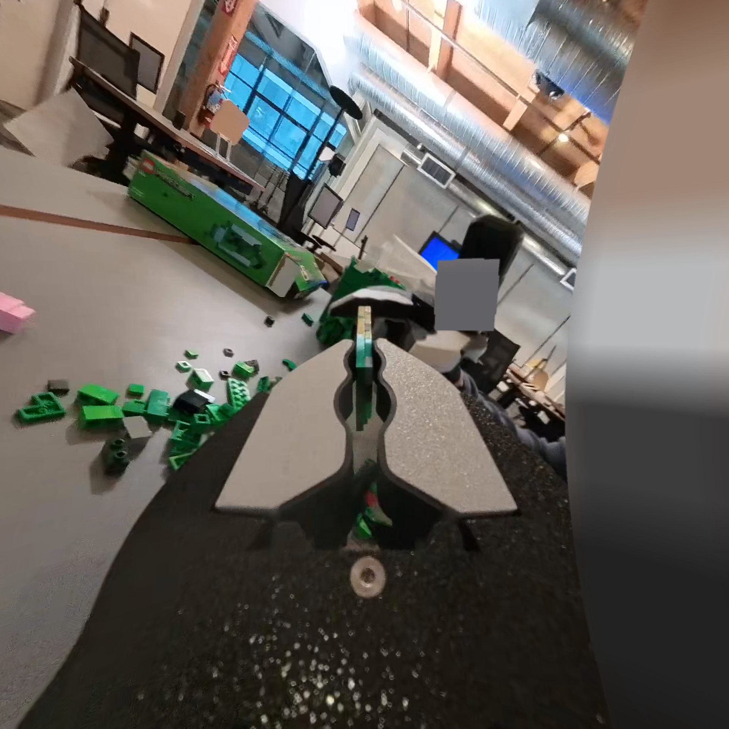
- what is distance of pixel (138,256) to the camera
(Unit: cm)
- 35 cm
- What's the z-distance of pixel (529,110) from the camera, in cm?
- 403 cm
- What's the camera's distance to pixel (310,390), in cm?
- 10 cm
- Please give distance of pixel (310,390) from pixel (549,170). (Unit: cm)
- 539 cm
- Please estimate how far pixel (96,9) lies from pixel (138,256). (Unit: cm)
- 469 cm
